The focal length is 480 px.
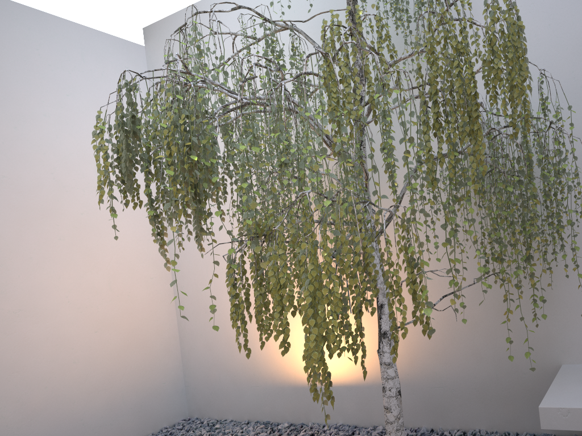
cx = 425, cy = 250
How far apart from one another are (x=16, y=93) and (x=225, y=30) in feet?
4.73

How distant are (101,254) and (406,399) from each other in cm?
256

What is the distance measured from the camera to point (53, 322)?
10.7 feet

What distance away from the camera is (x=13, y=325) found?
3072mm

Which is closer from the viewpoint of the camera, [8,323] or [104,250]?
[8,323]

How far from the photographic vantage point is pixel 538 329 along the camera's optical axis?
2821 mm

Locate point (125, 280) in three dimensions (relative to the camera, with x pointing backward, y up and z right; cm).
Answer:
(-375, -24, -235)

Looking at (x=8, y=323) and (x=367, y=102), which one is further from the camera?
(x=8, y=323)

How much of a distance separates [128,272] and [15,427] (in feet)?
4.04

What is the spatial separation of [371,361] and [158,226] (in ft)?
5.72

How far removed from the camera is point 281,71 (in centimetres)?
212

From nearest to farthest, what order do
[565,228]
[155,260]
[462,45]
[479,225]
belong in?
[462,45] < [565,228] < [479,225] < [155,260]

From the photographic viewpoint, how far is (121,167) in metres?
1.87

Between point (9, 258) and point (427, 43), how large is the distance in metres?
3.10

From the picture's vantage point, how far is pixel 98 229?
3.60 meters

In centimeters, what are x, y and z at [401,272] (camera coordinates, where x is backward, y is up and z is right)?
(-318, -15, -16)

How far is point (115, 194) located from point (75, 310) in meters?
0.94

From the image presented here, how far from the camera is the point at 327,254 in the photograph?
1504mm

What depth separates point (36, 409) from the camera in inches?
123

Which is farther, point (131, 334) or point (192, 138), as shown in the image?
point (131, 334)

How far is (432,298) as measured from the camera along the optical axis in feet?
10.2

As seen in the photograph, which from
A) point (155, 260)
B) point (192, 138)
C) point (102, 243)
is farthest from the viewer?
point (155, 260)

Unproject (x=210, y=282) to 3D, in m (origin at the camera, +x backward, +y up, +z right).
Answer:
(-2.14, -0.14, -0.96)
